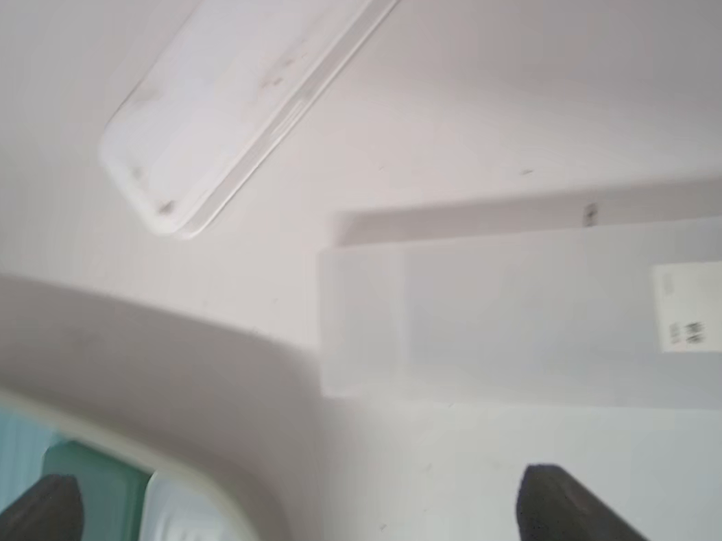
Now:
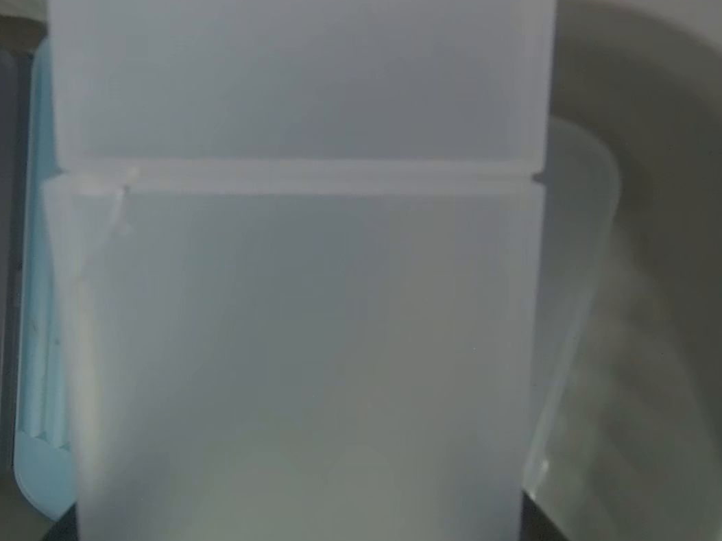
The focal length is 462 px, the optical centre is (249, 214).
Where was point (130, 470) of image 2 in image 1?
out of view
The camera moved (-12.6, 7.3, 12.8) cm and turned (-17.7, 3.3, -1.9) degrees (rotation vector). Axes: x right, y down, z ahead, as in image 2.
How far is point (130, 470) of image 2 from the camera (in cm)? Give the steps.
Match in image 1: out of view, so can't triangulate
Depth ≈ 6.4 cm
